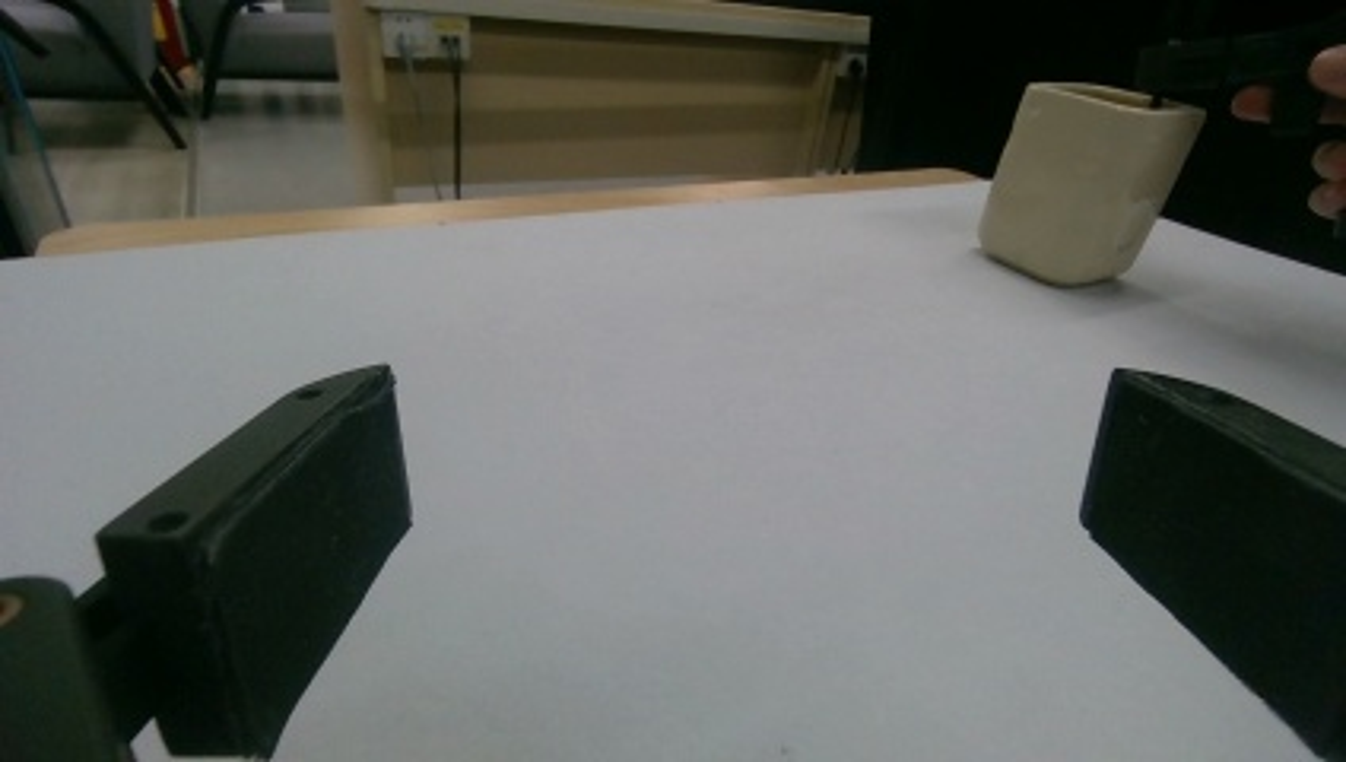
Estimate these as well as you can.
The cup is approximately 9.5 cm in width.
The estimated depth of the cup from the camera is 38.4 cm.
